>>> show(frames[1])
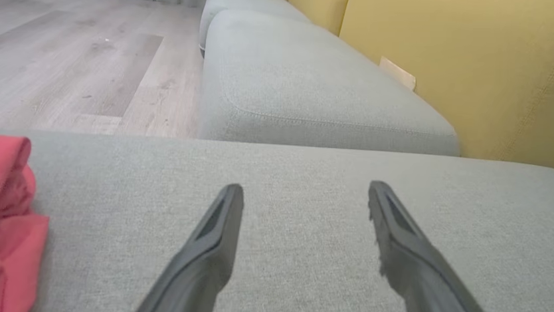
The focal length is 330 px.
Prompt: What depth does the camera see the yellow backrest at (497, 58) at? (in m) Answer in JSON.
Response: {"result_m": 0.680}

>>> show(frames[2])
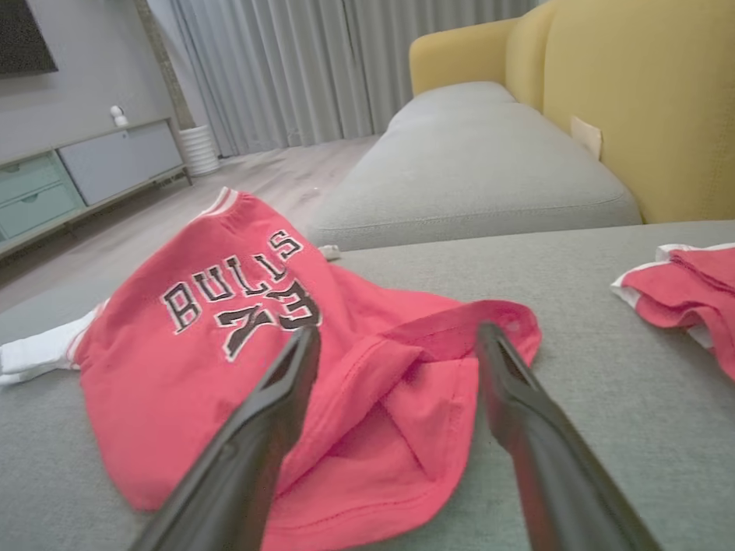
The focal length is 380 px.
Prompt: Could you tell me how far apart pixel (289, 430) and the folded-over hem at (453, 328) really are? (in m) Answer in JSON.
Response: {"result_m": 0.165}

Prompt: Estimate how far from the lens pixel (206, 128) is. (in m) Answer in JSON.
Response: {"result_m": 3.316}

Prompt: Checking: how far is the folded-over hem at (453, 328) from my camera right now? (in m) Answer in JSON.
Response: {"result_m": 0.230}

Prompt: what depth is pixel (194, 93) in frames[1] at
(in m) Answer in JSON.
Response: {"result_m": 1.474}

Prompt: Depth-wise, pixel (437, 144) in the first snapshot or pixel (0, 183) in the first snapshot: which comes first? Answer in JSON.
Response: {"result": "pixel (0, 183) in the first snapshot"}

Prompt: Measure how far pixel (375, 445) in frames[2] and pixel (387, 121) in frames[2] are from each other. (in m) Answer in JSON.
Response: {"result_m": 3.801}

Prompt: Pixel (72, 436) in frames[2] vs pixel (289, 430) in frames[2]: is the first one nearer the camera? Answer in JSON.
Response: {"result": false}

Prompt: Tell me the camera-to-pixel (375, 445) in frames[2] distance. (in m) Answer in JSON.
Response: {"result_m": 0.188}

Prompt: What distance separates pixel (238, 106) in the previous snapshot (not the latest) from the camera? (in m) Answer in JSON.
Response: {"result_m": 0.601}

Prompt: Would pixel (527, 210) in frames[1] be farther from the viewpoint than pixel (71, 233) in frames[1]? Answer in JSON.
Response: {"result": true}

